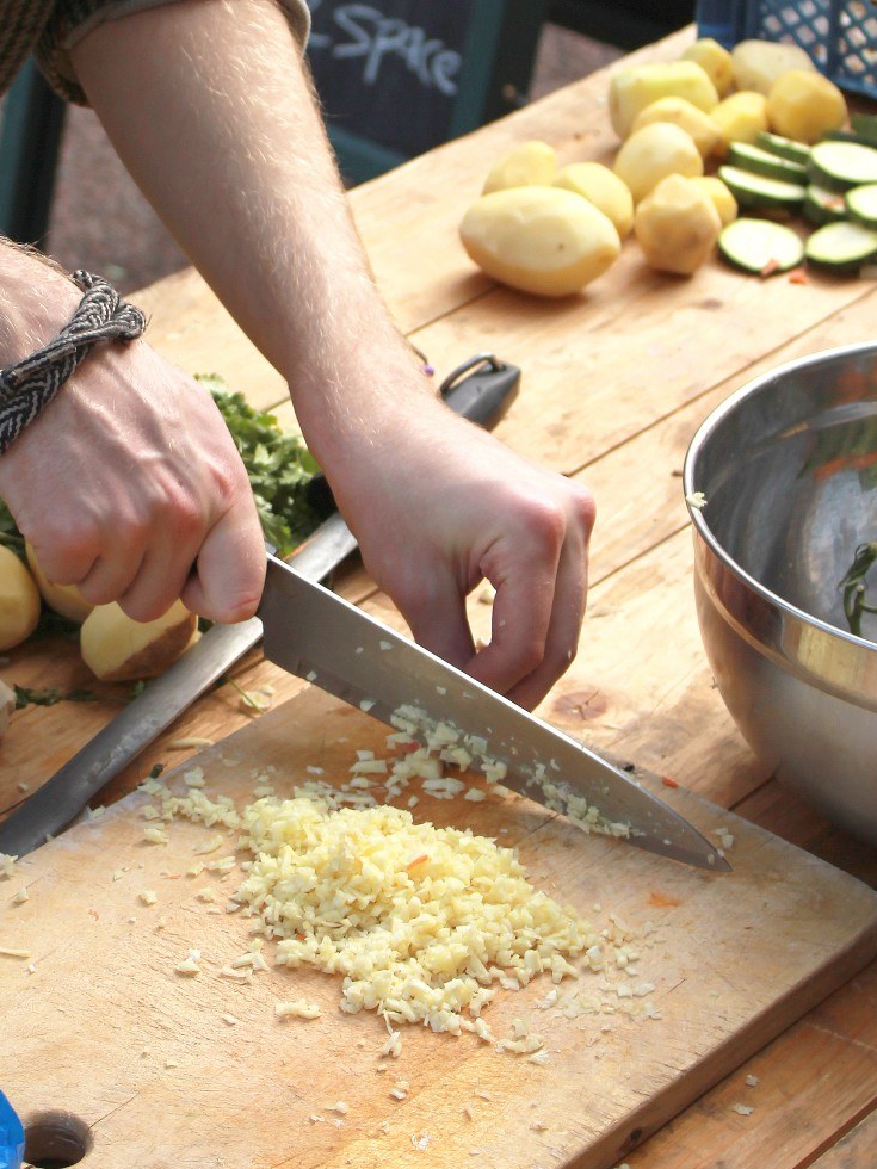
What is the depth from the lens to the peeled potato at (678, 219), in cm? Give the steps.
Edges: (677, 175), (678, 275)
Physical size across the line of sight: about 10.5 cm
Apparent size = sqrt((678 - 677)^2 + (275 - 175)^2) = 100 px
Focal length: about 2110 px
Depth = focal length * physical size / apparent size = 2110 * 10.5 / 100 = 221.6 cm
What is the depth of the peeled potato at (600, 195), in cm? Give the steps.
Edges: (560, 169), (633, 227)
Physical size across the line of sight: about 10.0 cm
Apparent size = sqrt((633 - 560)^2 + (227 - 169)^2) = 93 px
Depth = focal length * physical size / apparent size = 2110 * 10.0 / 93 = 226.9 cm
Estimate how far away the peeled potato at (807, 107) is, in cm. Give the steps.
Edges: (766, 106), (847, 106)
Physical size across the line of sight: about 9.3 cm
Apparent size = 847 - 766 = 81 px
Depth = focal length * physical size / apparent size = 2110 * 9.3 / 81 = 242.3 cm
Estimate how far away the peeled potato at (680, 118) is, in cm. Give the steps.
Edges: (640, 110), (727, 153)
Physical size across the line of sight: about 10.9 cm
Apparent size = sqrt((727 - 640)^2 + (153 - 110)^2) = 97 px
Depth = focal length * physical size / apparent size = 2110 * 10.9 / 97 = 237.1 cm
